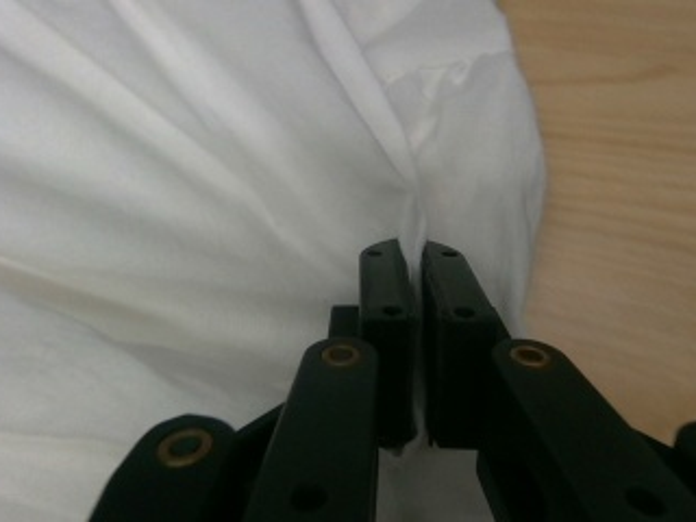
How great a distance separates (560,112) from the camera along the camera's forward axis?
13.7 cm

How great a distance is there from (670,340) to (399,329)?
0.08 meters

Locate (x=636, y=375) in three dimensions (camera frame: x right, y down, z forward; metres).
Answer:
(0.066, 0.026, 0.106)

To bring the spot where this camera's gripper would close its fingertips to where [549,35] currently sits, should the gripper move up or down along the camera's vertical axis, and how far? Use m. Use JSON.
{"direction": "up", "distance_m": 0.079}

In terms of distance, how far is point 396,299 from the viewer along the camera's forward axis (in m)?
0.08

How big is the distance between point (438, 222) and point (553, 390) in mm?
59

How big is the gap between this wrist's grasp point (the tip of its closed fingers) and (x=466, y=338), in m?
0.04

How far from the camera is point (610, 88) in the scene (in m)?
0.14

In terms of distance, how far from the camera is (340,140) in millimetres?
131

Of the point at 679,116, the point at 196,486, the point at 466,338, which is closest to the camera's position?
the point at 196,486

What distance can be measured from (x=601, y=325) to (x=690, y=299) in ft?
0.08

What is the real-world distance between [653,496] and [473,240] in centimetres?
6.9

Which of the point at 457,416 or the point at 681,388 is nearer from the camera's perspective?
the point at 457,416

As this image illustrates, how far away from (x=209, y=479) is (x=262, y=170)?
0.10 m

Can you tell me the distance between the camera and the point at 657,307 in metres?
0.11

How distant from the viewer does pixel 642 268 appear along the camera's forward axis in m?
0.12

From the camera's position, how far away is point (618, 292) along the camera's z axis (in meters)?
0.11

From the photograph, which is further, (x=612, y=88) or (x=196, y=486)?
(x=612, y=88)

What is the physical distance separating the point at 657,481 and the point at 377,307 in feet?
0.14

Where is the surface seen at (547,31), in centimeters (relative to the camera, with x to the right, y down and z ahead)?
(6.4, -7.4, 15.0)

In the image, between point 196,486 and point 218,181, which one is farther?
point 218,181

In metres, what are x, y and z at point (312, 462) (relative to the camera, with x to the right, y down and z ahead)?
(-0.004, 0.022, 0.052)

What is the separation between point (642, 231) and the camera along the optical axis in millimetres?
120

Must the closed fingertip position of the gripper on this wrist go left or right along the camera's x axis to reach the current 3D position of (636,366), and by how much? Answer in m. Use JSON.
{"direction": "right", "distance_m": 0.055}

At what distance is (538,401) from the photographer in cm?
6.0

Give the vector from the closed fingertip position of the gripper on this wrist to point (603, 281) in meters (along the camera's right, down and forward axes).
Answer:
(0.052, -0.001, 0.004)

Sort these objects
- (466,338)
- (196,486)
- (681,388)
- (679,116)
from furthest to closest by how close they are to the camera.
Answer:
(679,116) > (681,388) > (466,338) > (196,486)
